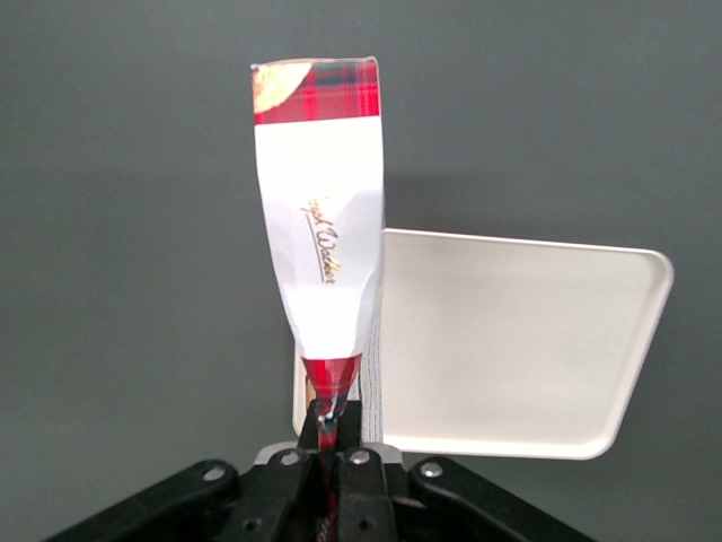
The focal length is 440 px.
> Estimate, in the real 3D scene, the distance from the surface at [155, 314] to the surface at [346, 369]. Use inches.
Roughly 12.8 inches.
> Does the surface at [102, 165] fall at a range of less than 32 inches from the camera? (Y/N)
Y.
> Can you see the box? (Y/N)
Y.
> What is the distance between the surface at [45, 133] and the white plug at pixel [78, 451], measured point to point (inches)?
I can't find the white plug in this picture.
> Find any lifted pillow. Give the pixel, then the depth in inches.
No lifted pillow in view, so I can't say.
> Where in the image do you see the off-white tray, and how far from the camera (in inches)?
[508, 350], 16.8 inches
